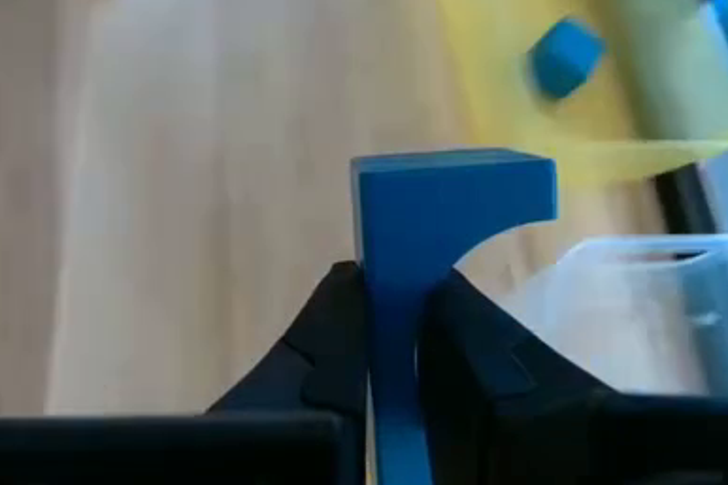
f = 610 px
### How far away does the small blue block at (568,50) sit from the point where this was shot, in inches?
around 13.7 inches

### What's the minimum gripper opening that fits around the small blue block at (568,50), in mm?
around 41 millimetres

